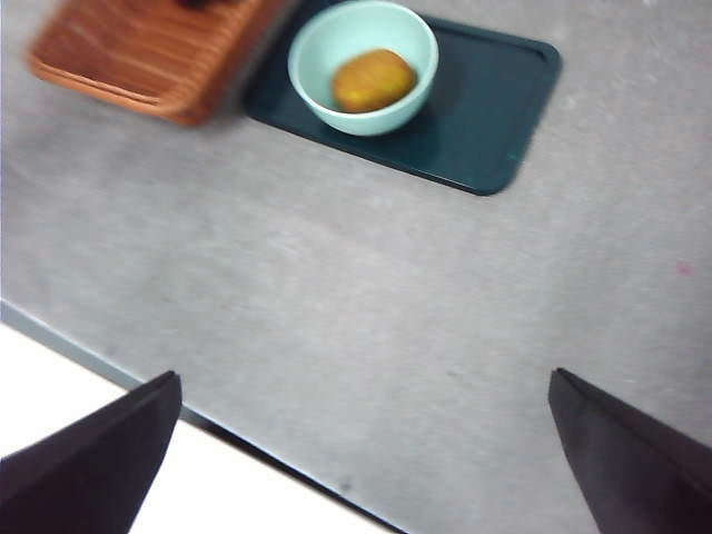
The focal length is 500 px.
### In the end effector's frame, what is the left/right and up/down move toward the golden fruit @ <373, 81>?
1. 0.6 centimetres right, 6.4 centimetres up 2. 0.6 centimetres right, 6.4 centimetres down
1

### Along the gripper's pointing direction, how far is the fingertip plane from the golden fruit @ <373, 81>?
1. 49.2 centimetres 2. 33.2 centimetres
2

